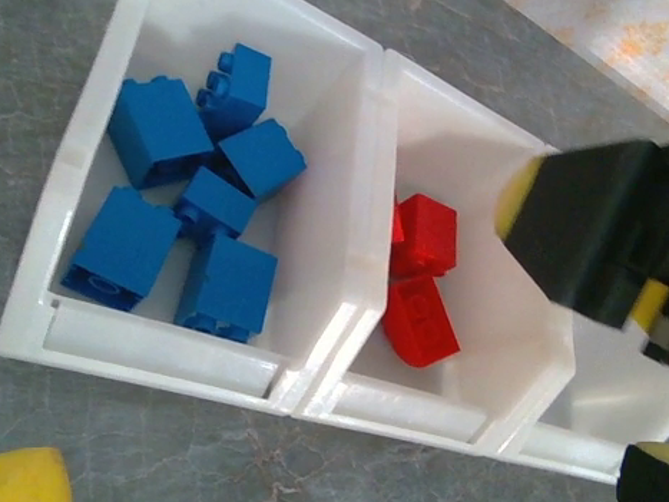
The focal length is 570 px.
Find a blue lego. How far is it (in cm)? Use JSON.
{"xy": [118, 260], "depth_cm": 22.3}
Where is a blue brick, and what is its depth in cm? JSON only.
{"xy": [229, 278], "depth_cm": 24.7}
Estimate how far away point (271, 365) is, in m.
0.234
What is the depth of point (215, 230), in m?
0.258
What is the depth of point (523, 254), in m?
0.204
